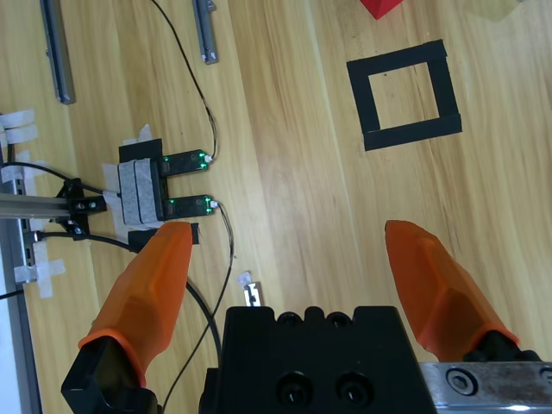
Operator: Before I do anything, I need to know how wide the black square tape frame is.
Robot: Width-wise, the black square tape frame comes in at 3.9 inches.
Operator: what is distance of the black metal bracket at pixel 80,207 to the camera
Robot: From the viewpoint of this photo, the black metal bracket at pixel 80,207 is 15.7 inches away.
